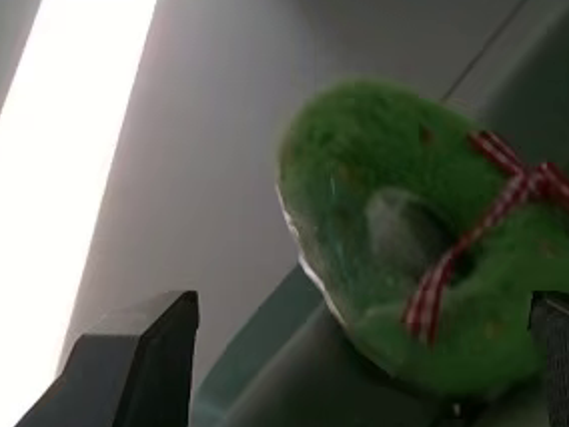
the surface at (177, 107) or the surface at (355, 231) nearer to camera
Looks like the surface at (355, 231).
Where along the depth axis is the surface at (35, 273), counting from the camera?
I'd say 40.7cm.
distance from the surface at (177, 107) to the surface at (525, 235)?
Roughly 34.5cm.
